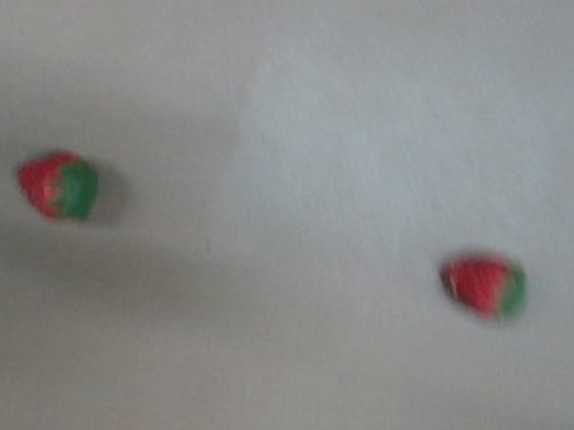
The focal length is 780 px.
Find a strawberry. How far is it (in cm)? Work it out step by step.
Position in the image: (487, 283)
Opposite edges: (445, 287), (525, 287)
Size in pixels = 525 - 445 = 80 px
True size ≈ 3.7 cm
Depth = focal length · true size / size in pixels = 780 · 3.7 / 80 = 36.1 cm
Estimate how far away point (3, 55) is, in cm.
36.6
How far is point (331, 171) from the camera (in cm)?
37.3
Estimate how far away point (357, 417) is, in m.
0.379
